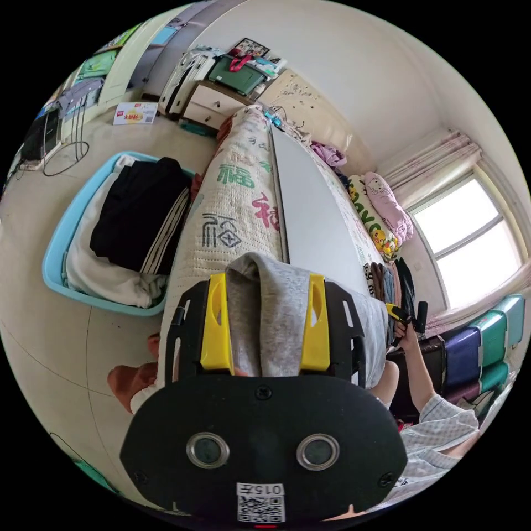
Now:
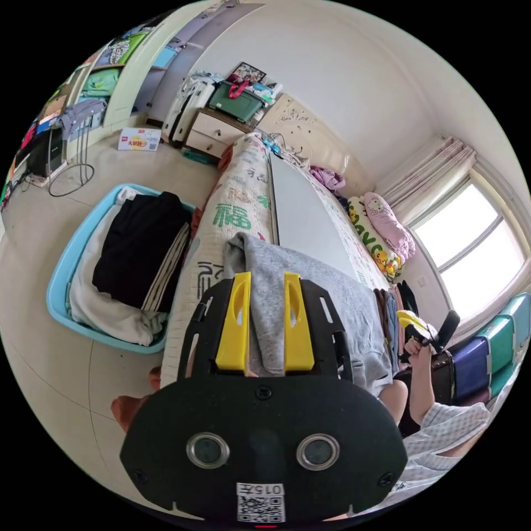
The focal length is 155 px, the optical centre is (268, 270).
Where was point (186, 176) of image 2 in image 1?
[183, 147]
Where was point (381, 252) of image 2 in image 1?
[380, 231]
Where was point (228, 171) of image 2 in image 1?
[229, 138]
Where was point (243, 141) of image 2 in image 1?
[243, 112]
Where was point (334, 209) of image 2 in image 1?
[334, 185]
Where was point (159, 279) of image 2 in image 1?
[158, 242]
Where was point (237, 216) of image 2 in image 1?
[241, 176]
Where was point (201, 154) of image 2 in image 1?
[198, 126]
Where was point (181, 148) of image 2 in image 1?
[178, 120]
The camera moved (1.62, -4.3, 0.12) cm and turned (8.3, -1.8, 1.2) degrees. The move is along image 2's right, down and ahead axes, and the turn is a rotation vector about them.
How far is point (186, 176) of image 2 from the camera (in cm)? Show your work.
Match in image 1: (183, 147)
Lens distortion: too large to triangulate
Depth by eye ≈ 100.9 cm
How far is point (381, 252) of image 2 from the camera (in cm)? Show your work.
Match in image 1: (380, 231)
Lens distortion: too large to triangulate
Depth by eye ≈ 117.3 cm
